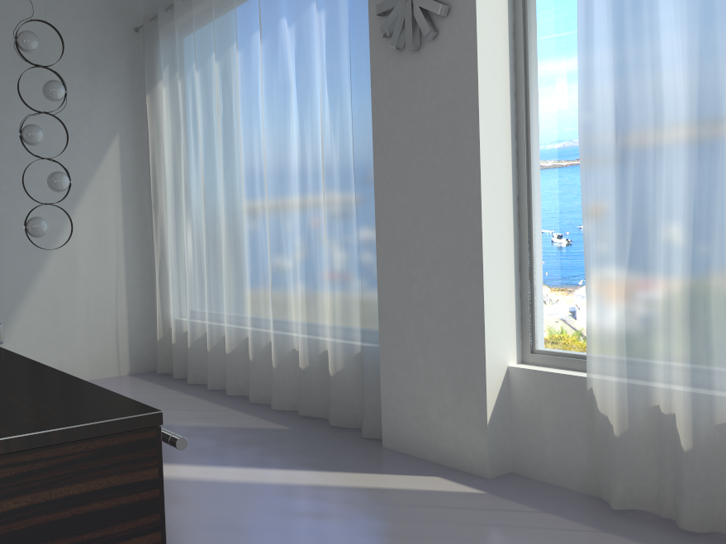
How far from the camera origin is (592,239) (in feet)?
9.78

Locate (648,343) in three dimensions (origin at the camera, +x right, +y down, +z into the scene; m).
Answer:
(1.08, 0.27, 2.82)

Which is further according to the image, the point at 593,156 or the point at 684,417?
the point at 593,156

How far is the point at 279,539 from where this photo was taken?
2712 millimetres

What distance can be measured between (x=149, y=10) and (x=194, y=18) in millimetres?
1165

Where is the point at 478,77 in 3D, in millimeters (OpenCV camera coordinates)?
(514, -868, 3285)

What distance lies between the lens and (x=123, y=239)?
643 cm

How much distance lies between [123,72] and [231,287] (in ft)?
8.13

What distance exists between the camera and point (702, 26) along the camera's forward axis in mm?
2561

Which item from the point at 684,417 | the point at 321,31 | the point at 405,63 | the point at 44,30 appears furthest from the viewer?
the point at 44,30

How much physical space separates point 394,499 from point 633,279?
1.33 meters

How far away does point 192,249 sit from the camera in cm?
578

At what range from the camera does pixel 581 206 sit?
3.02 metres

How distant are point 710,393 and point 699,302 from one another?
1.06 feet

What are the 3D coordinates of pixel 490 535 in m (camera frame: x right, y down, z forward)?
(0.47, 0.97, 2.71)

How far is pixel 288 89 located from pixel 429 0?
4.90ft

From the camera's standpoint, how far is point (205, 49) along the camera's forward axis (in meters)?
5.47

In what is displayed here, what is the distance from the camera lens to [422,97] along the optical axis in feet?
11.7

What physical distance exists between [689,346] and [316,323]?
238 cm

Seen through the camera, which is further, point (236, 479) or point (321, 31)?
point (321, 31)

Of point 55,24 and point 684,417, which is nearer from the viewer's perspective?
point 684,417

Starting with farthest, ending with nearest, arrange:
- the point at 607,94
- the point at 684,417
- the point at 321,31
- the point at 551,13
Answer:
the point at 321,31 → the point at 551,13 → the point at 607,94 → the point at 684,417

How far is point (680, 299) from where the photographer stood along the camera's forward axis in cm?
264
